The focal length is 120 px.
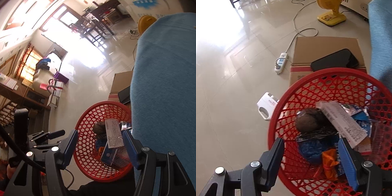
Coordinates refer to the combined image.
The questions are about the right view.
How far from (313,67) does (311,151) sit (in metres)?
0.224

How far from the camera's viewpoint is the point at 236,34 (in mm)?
1193

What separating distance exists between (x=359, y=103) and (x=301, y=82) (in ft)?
0.442

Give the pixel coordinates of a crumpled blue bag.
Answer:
(311, 148)

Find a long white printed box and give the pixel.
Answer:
[341, 122]

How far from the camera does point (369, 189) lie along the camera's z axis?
1.68 inches

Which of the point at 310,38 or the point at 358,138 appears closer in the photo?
the point at 358,138

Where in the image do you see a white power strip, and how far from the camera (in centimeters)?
[281, 63], 83.9 centimeters

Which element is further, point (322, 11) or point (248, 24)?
point (248, 24)

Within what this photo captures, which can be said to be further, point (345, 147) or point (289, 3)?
point (289, 3)

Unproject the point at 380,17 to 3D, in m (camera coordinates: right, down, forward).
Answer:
(0.178, -0.184, 0.178)

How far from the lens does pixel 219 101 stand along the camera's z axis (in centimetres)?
89.8

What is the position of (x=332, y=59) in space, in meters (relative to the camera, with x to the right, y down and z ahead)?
(0.111, -0.116, 0.341)

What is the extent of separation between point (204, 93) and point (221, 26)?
1128mm

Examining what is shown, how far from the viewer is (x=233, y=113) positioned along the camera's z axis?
32.82 inches

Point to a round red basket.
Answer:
(290, 101)

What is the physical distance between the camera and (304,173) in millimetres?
192

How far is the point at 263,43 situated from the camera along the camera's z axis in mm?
1021

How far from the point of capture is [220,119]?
2.759ft

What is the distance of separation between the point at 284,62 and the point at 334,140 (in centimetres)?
73.2

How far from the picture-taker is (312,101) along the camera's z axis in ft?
0.803
